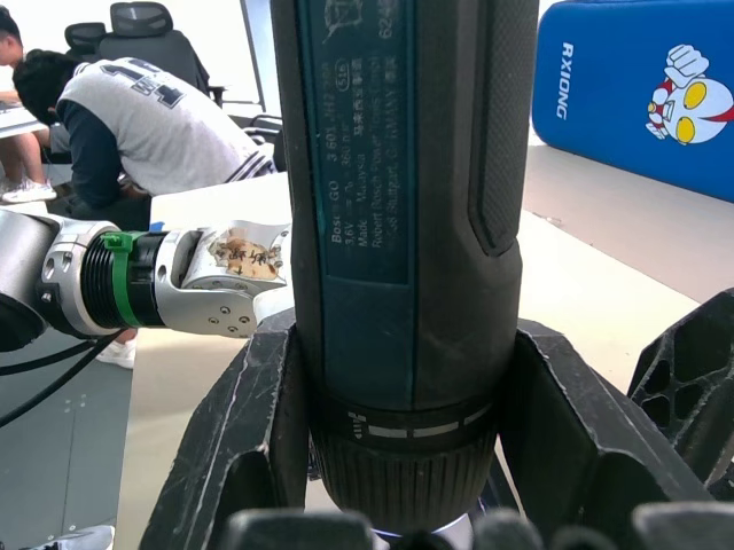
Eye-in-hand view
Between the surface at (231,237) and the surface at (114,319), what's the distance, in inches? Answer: approx. 3.1 inches
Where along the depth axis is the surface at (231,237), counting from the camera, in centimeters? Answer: approx. 24.5 centimeters
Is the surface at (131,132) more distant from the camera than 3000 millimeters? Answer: nope
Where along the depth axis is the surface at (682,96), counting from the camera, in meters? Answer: approx. 0.484 meters
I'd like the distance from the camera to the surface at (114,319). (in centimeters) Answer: approx. 24.5 centimeters
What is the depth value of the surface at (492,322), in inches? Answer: approx. 2.6 inches
